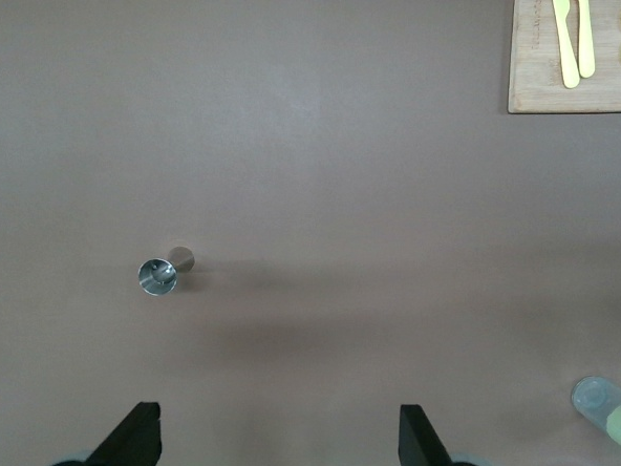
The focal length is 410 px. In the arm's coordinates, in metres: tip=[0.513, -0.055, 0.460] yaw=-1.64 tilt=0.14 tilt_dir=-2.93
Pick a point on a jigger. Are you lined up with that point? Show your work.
Jigger: at (158, 273)
Where the gripper would land: (289, 230)
Gap right in the picture ≈ -0.167 m
Gap up in the picture ≈ -0.035 m
Picture right, in the arm's axes = (cos(yaw), sin(yaw)) = (cos(-1.64), sin(-1.64)) = (-0.069, -0.998)
Picture up, in the arm's axes = (-sin(yaw), cos(yaw)) = (0.998, -0.069)
Move = gap right * picture right + gap up * picture up = -0.167 * (-0.069, -0.998) + (-0.035) * (0.998, -0.069) = (-0.023, 0.169) m
Target = tip + move = (0.513, -0.055) + (-0.023, 0.169) = (0.490, 0.114) m
Length of the move = sqrt((-0.023)^2 + 0.169^2) = 0.171 m
Lined up (within 0.02 m)? 0.171 >= 0.02, so no
